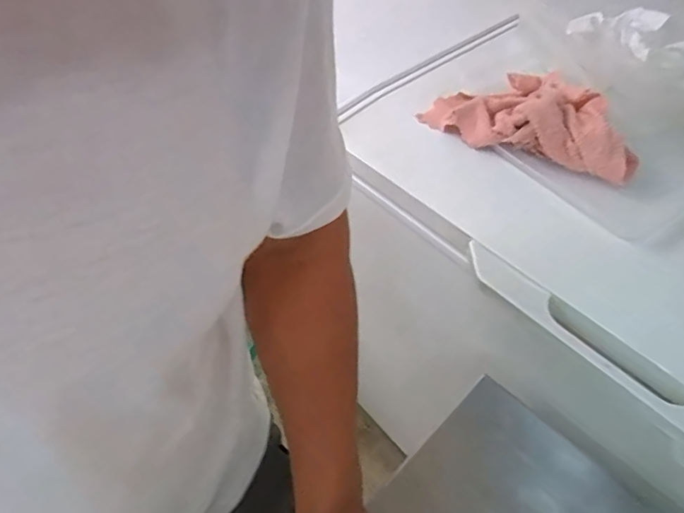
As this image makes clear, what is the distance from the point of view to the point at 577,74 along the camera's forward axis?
600 millimetres

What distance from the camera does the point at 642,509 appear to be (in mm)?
421

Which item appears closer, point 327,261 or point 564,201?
point 327,261

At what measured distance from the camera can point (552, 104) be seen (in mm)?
524

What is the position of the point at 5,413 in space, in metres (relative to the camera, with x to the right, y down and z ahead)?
(-0.123, 0.057, 0.178)

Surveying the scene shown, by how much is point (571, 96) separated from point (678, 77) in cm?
10.5

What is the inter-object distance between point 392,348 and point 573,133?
387 millimetres

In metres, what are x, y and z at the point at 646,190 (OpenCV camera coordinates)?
(0.327, -0.071, 0.490)

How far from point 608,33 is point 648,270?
0.967ft

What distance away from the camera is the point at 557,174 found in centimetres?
49.6

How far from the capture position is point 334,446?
0.375 meters

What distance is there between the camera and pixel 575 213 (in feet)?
1.569

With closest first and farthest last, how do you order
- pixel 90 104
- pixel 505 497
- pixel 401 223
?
pixel 90 104
pixel 505 497
pixel 401 223

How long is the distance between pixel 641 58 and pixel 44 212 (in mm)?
596

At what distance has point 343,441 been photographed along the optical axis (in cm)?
37.6

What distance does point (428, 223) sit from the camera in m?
0.526

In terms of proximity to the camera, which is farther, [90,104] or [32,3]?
[90,104]

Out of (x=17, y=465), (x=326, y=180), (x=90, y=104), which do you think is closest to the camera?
(x=90, y=104)

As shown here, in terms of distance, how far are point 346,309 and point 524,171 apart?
0.877ft

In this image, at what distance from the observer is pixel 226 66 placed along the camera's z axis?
0.603ft

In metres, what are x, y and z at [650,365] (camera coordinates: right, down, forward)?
(0.255, 0.090, 0.378)

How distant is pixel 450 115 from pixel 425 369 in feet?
1.144
